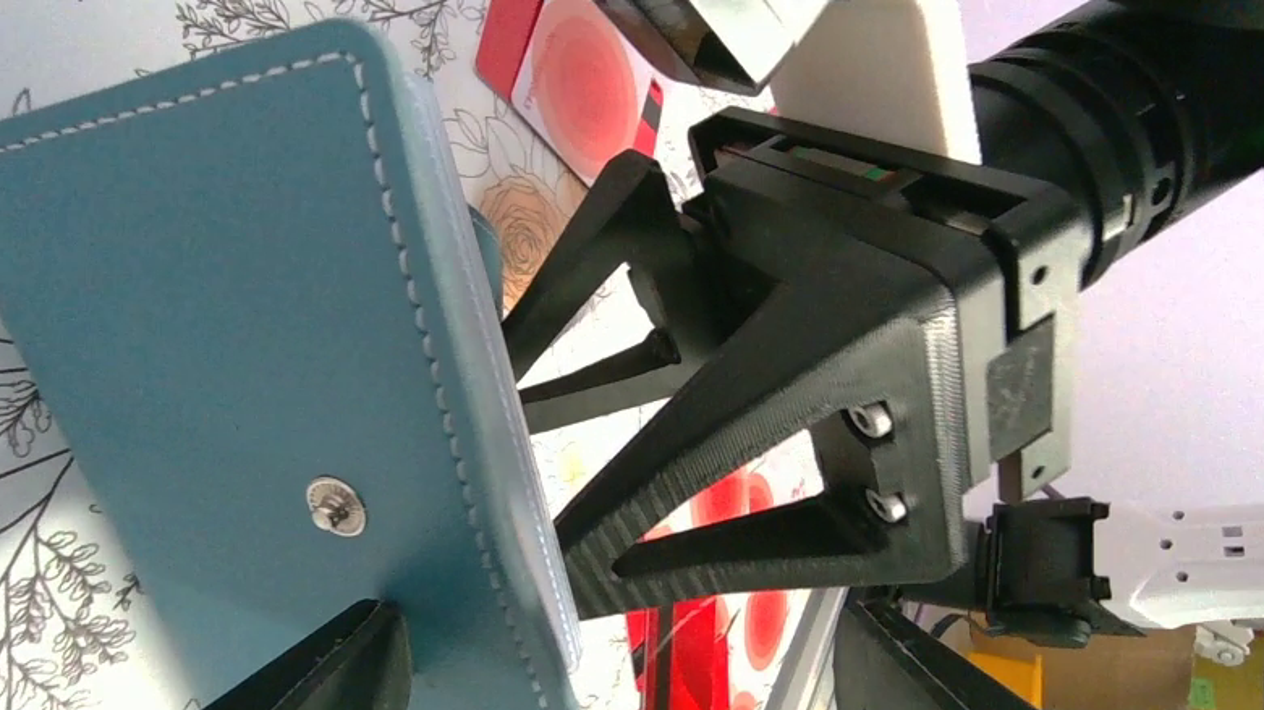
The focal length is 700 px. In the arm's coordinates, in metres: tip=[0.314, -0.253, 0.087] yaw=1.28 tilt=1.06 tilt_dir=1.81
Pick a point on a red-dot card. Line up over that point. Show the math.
Red-dot card: at (559, 63)
Where the gripper would land: (294, 567)
Offset right in the picture ≈ 0.081 m
Offset up in the picture ≈ 0.132 m
Picture right, in the arm's axes = (cos(yaw), sin(yaw)) = (cos(1.28), sin(1.28)) = (0.287, 0.958)
Picture up, in the arm's axes = (-sin(yaw), cos(yaw)) = (-0.958, 0.287)
Move = offset right · picture right + offset up · picture up = 0.081 · (0.287, 0.958) + 0.132 · (-0.958, 0.287) = (-0.103, 0.115) m
Target = tip + move = (0.314, -0.253) + (-0.103, 0.115) = (0.211, -0.138) m
Distance to move = √((-0.103)² + 0.115²) = 0.154 m
Lined up to begin with (within 0.02 m)? 0.154 ≥ 0.02, so no
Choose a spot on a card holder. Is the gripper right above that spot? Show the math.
Card holder: at (211, 217)
Where the gripper would land: (294, 567)
Offset right in the picture ≈ -0.040 m
Offset up in the picture ≈ 0.054 m
Picture right, in the arm's axes = (cos(yaw), sin(yaw)) = (cos(1.28), sin(1.28)) = (0.287, 0.958)
Picture up, in the arm's axes = (-sin(yaw), cos(yaw)) = (-0.958, 0.287)
Move = offset right · picture right + offset up · picture up = -0.040 · (0.287, 0.958) + 0.054 · (-0.958, 0.287) = (-0.063, -0.023) m
Target = tip + move = (0.314, -0.253) + (-0.063, -0.023) = (0.251, -0.276) m
Distance to move = √((-0.063)² + (-0.023)²) = 0.067 m
Lined up (within 0.02 m)? 0.067 ≥ 0.02, so no
